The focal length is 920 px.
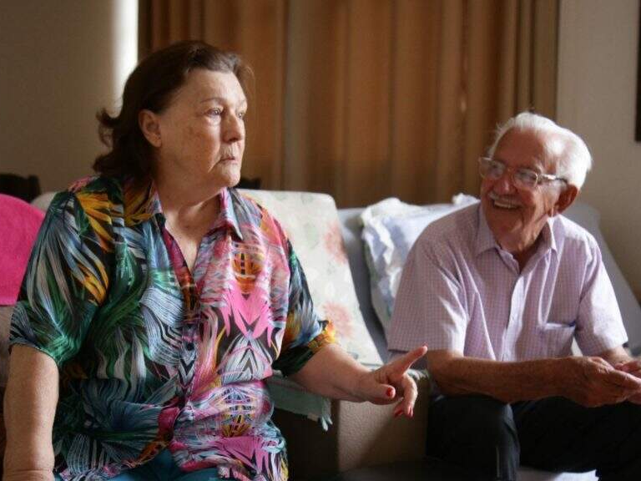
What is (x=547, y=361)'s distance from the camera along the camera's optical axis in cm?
161

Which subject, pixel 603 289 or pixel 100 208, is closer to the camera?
pixel 100 208

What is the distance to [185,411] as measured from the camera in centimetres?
138

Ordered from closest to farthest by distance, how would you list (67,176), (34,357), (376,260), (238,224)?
1. (34,357)
2. (238,224)
3. (376,260)
4. (67,176)

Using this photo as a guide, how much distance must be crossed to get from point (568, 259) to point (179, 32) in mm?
3059

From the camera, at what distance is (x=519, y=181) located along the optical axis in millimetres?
1859

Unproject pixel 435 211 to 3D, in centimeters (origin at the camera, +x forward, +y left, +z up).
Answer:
(283, -35, 9)

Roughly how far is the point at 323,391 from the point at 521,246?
58cm

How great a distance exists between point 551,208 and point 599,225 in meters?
1.49

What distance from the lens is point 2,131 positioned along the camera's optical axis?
487cm

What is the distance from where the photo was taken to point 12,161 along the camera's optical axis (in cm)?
491

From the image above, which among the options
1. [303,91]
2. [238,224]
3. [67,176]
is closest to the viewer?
[238,224]

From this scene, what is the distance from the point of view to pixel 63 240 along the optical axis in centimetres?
132

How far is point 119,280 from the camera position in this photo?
1.34m

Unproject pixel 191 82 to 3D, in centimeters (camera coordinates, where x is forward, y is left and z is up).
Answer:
(143, 20, 25)

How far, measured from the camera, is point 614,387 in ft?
5.17

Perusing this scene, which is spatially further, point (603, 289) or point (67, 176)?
point (67, 176)

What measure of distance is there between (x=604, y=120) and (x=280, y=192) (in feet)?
4.46

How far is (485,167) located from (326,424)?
66 cm

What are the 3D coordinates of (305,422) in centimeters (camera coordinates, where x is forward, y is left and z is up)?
(161, 3, -32)

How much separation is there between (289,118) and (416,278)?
92.6 inches

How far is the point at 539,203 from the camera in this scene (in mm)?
1875

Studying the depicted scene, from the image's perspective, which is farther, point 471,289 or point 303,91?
point 303,91
